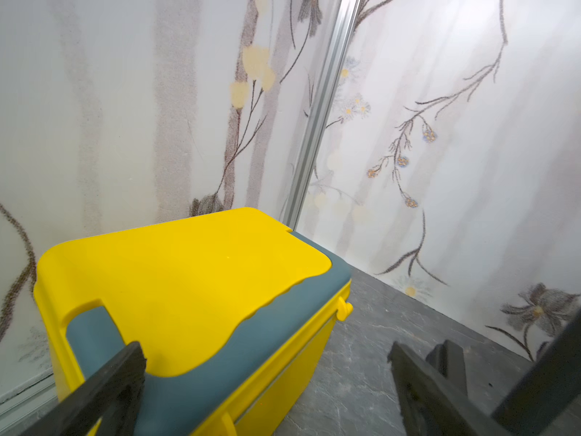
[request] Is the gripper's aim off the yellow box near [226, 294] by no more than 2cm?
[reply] No
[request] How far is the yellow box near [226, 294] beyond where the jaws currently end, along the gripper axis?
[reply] Roughly 2.1in
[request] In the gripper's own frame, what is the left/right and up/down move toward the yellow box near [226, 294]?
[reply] 1.0in to the left, 0.9in down
